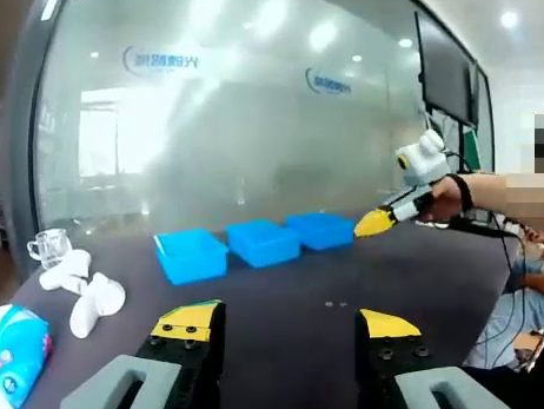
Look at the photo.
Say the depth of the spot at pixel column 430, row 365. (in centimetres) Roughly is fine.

6 centimetres

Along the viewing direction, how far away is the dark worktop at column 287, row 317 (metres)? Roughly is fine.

0.33 metres

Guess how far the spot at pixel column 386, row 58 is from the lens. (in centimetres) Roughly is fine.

103 centimetres

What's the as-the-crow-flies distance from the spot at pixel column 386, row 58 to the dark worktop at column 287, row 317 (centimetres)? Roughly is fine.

128 centimetres

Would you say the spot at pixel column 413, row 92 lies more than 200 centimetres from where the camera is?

No

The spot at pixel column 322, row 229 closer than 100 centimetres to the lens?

Yes

